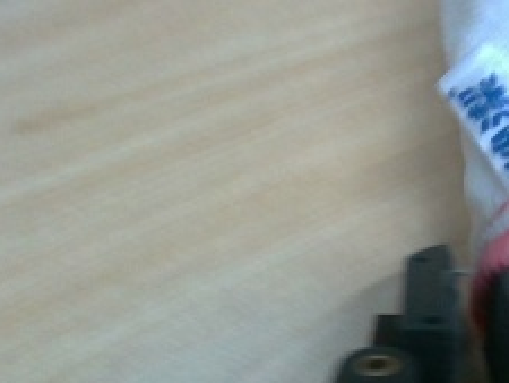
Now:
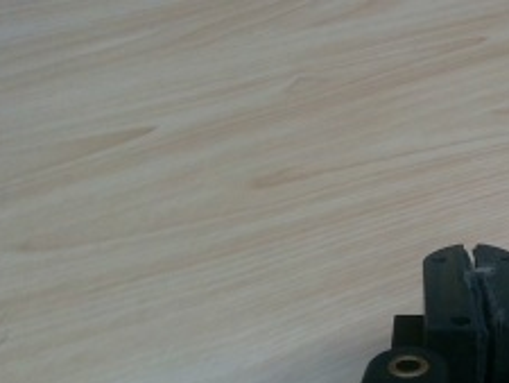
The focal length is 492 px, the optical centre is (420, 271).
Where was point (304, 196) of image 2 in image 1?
[91, 139]
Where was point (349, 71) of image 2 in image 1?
out of view
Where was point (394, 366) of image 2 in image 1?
on the gripper
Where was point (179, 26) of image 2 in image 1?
out of view
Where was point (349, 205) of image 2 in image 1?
[156, 146]
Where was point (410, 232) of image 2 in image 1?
[241, 177]
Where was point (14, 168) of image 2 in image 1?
out of view
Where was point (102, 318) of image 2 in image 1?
out of view
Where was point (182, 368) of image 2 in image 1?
out of view
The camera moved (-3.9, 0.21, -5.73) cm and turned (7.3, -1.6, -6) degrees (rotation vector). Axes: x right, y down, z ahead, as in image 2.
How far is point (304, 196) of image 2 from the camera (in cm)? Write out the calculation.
In image 1: (91, 139)
Lens distortion: small
Corrected for the turn = (91, 139) rotated by (-7.3, 1.6, 6) degrees = (131, 175)
Parallax in x = 131 − 304 = -173 px
Pixels from centre = 131 − 420 = -289 px
Depth = (focal length × move right − pixels from centre × move ahead) ÷ parallax = (492 × (-3.9) − (-289) × (-5.73)) ÷ (-173) = (-1918.8 − 1655.97) ÷ (-173) = -3574.77 ÷ (-173) = 20.7 cm
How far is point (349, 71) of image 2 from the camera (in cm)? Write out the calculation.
In image 1: out of view, so can't triangulate
Depth ≈ 25.0 cm
